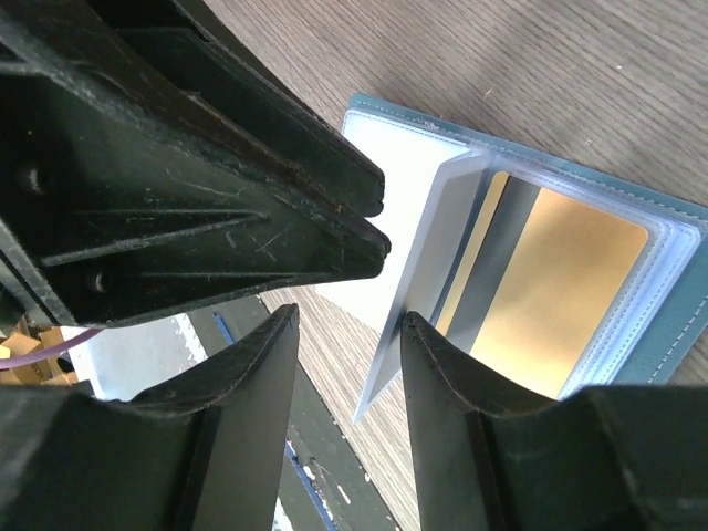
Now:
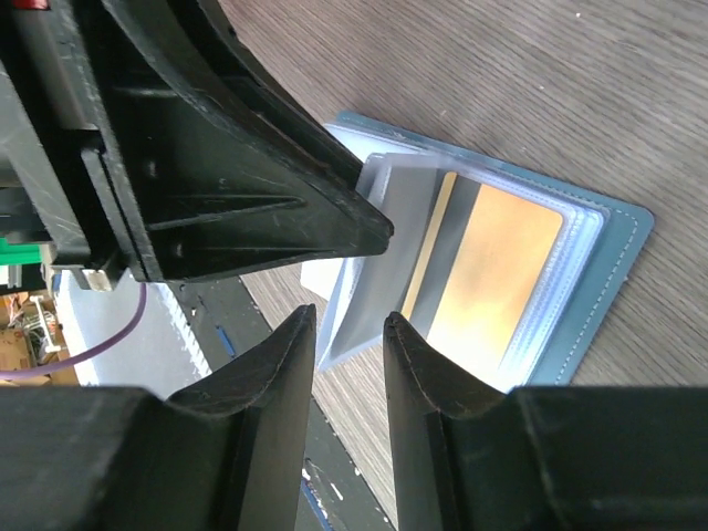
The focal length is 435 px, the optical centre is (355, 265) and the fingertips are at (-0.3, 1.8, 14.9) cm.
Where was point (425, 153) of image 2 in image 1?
[468, 148]
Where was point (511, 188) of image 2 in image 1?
[581, 195]
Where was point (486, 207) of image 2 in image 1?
[545, 217]
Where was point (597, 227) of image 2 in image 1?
[693, 245]
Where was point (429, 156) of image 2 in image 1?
[476, 154]
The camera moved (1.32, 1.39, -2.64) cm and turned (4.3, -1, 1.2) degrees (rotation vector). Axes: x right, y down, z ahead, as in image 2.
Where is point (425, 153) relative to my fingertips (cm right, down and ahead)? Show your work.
Same point in image 1: (468, 148)
Lens distortion: small
Corrected for the turn = (468, 148) rotated by (-4.3, 1, -1.2) degrees = (472, 180)
Shift in x = 472 - 425 = 47 px
Pixels from centre = 472 - 355 = 117 px
Depth = (focal length · move right - pixels from centre · move ahead) / shift = (435 · 1.32 - 117 · (-2.64)) / 47 = (574.2 - (-308.88)) / 47 = 883.08 / 47 = 18.8 cm
Right of the camera = (x - centre x) · depth / focal length = (425 - 355) · 18.8 / 435 = 3.0 cm
Down from the camera = (y - centre y) · depth / focal length = (153 - 265) · 18.8 / 435 = -4.8 cm
Offset = (right, down, depth) - fingertips = (3.0, -4.8, 18.8) - (-0.3, 1.8, 14.9) = (3.3, -6.6, 3.9) cm
If I closed now, would that point be between the fingertips? no
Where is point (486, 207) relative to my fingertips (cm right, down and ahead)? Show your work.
Same point in image 1: (545, 217)
Lens distortion: small
Corrected for the turn = (545, 217) rotated by (-4.3, 1, -1.2) degrees = (552, 246)
Shift in x = 552 - 486 = 66 px
Pixels from centre = 552 - 355 = 197 px
Depth = (focal length · move right - pixels from centre · move ahead) / shift = (435 · 1.32 - 197 · (-2.64)) / 66 = (574.2 - (-520.08)) / 66 = 1094.28 / 66 = 16.6 cm
Right of the camera = (x - centre x) · depth / focal length = (486 - 355) · 16.6 / 435 = 5.0 cm
Down from the camera = (y - centre y) · depth / focal length = (207 - 265) · 16.6 / 435 = -2.2 cm
Offset = (right, down, depth) - fingertips = (5.0, -2.2, 16.6) - (-0.3, 1.8, 14.9) = (5.3, -4.0, 1.7) cm
If I closed now, would that point be between the fingertips? no
